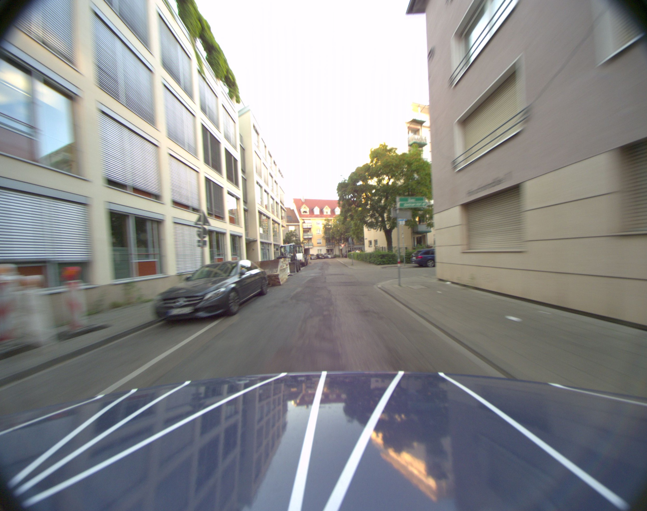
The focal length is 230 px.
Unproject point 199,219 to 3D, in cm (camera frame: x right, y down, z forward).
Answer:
(-700, -216, 1265)

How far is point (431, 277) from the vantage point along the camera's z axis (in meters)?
11.4

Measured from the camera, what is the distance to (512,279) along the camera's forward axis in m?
5.53

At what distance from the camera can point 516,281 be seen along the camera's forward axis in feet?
17.8

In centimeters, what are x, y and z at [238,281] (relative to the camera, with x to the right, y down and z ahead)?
(-249, 67, 657)

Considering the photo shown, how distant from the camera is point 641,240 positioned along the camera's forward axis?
3302 mm

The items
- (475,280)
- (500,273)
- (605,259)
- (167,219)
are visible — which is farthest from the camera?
(167,219)

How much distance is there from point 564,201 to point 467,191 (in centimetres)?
306

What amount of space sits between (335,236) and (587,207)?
197ft

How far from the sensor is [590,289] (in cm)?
389

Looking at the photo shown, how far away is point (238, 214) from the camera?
62.9 ft

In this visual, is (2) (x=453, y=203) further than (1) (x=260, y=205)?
No

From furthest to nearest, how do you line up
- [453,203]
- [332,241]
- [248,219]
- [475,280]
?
[332,241]
[248,219]
[453,203]
[475,280]

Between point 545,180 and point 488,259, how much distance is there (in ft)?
7.84

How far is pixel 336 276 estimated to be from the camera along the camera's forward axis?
1398 centimetres

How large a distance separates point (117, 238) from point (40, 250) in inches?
191

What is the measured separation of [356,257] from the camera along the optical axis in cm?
3650

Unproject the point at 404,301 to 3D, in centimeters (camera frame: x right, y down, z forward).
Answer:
(235, 127, 673)

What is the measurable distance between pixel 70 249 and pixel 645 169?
39.8 feet

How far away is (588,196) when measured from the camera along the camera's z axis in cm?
385

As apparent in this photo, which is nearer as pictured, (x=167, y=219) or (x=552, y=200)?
(x=552, y=200)

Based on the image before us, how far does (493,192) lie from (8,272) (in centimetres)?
1181
